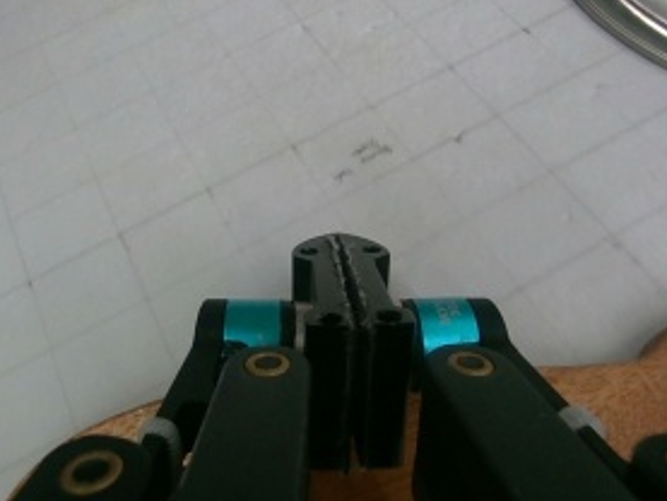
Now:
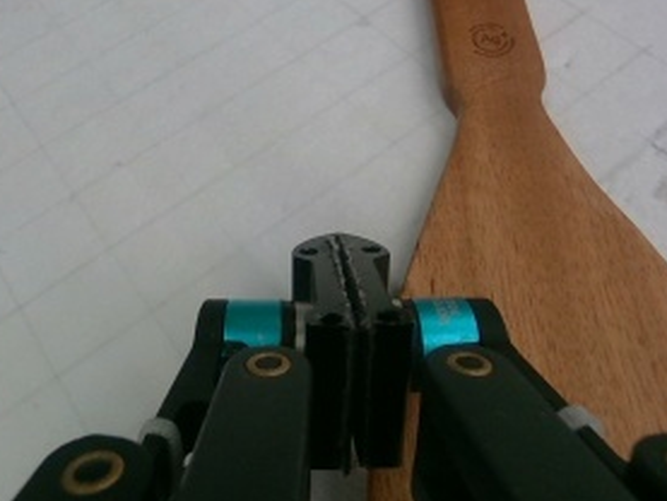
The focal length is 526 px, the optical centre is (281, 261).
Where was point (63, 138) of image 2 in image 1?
out of view
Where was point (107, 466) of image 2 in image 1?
on the gripper
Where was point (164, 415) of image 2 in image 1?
on the gripper
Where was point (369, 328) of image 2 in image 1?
on the gripper
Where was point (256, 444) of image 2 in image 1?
on the gripper
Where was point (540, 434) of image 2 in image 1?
on the gripper
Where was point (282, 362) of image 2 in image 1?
on the gripper
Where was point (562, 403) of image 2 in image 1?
on the gripper
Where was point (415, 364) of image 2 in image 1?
on the gripper
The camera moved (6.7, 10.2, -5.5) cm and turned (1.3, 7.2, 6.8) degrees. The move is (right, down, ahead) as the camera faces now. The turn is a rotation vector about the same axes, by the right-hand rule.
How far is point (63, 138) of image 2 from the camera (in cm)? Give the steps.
Match in image 1: out of view, so can't triangulate
Estimated depth: about 14.1 cm
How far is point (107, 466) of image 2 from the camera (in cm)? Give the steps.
Match in image 1: it moves with the camera, so can't triangulate
Estimated depth: about 5.5 cm
